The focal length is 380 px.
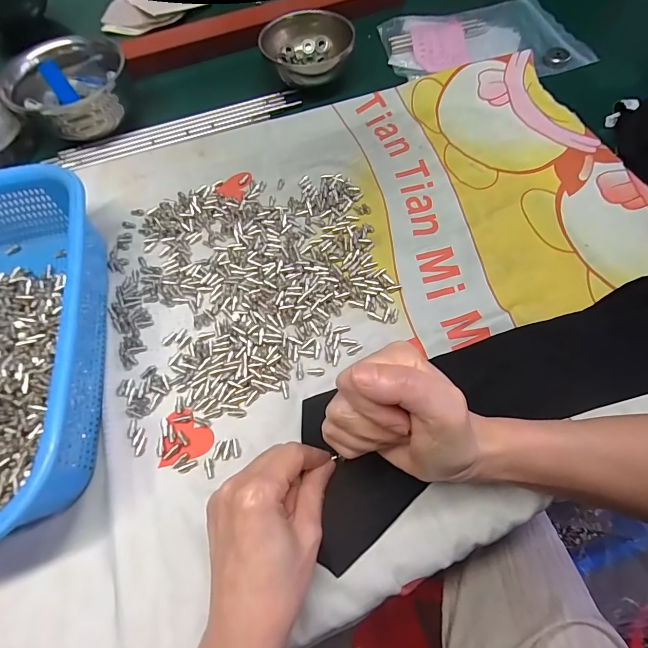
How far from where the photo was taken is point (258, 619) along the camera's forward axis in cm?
20.1

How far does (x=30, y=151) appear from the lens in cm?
43.9

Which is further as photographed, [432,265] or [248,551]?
[432,265]

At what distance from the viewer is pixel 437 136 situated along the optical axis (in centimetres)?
39.1

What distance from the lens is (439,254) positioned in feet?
1.098

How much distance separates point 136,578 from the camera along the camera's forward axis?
259 mm

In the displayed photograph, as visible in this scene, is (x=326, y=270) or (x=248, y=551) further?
(x=326, y=270)

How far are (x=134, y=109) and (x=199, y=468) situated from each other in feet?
1.524

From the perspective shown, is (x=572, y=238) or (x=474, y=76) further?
(x=474, y=76)

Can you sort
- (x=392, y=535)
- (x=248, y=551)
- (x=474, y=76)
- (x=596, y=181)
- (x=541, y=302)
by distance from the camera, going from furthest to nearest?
1. (x=474, y=76)
2. (x=596, y=181)
3. (x=541, y=302)
4. (x=392, y=535)
5. (x=248, y=551)

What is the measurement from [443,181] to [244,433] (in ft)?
0.962

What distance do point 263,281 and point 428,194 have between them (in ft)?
0.593

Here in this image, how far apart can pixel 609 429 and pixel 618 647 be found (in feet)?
1.026

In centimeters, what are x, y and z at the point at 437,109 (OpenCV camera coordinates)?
(12.7, -24.0, 40.5)

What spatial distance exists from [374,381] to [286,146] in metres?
0.319

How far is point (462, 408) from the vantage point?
0.582 ft

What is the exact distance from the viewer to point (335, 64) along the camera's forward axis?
0.398 meters

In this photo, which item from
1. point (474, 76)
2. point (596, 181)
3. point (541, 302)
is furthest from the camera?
point (474, 76)

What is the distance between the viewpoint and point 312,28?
1.386ft

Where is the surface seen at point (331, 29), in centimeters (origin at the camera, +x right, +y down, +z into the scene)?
(1.0, -34.2, 42.3)

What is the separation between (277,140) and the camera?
0.405 metres

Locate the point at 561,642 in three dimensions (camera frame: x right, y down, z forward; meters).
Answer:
(0.222, 0.295, 0.362)

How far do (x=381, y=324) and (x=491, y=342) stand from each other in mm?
87
